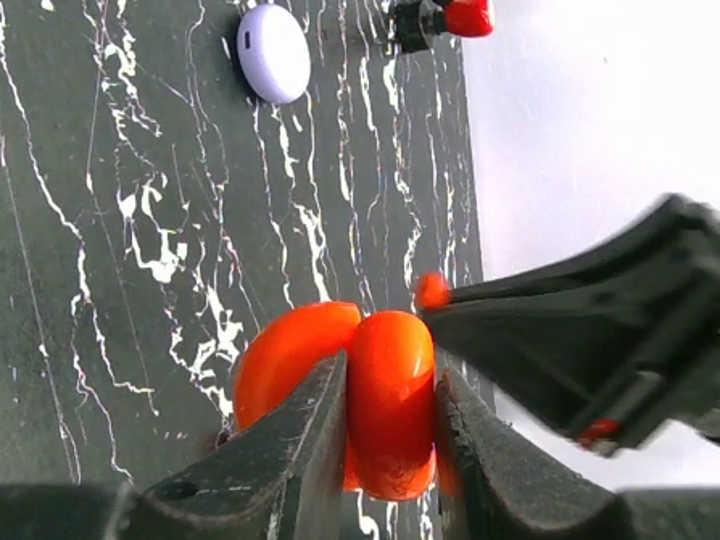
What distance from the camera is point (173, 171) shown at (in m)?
0.278

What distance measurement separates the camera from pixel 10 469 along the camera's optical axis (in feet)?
0.661

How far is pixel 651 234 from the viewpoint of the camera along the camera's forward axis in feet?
0.812

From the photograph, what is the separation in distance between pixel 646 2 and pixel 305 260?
1.740ft

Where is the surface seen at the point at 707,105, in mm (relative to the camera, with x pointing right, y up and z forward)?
(373, 177, 658)

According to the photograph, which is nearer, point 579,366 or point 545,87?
point 579,366

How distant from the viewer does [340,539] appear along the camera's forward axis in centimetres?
39.7

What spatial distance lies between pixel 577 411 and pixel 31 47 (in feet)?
0.798

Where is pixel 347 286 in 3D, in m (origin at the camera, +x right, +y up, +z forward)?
(-0.008, -0.011, 0.424)

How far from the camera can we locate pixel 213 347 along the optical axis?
0.296 m

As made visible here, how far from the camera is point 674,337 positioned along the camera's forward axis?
0.737 feet

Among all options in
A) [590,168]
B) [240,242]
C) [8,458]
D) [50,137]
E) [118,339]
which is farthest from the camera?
[590,168]

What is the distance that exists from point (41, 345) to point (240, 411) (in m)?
0.097

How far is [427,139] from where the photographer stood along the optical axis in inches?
23.29

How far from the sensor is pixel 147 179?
10.41 inches

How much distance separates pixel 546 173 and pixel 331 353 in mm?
642

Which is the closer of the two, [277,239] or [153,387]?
[153,387]

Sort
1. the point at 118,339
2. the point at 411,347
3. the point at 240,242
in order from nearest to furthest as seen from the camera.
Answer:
the point at 411,347, the point at 118,339, the point at 240,242

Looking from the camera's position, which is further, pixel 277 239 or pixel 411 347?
pixel 277 239

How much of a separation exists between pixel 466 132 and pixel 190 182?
0.490 metres

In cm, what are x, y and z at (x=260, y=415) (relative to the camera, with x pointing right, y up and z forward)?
(-2.4, -3.5, 15.2)

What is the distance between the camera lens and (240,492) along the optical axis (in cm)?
7.4

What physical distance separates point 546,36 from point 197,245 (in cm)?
57.1
